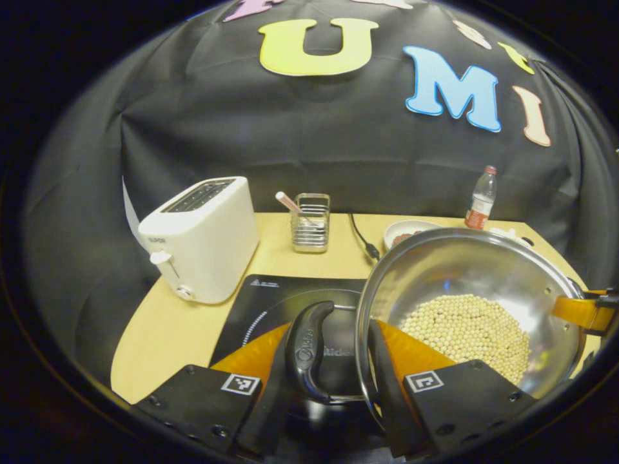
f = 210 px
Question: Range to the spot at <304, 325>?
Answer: About 4.5 in.

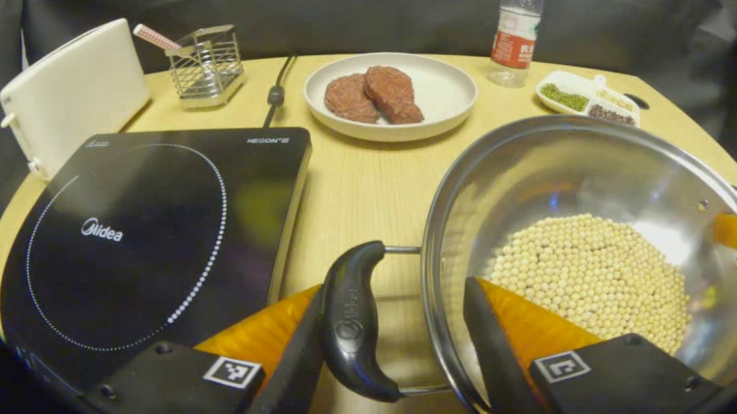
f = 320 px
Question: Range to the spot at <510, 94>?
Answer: About 15.3 in.

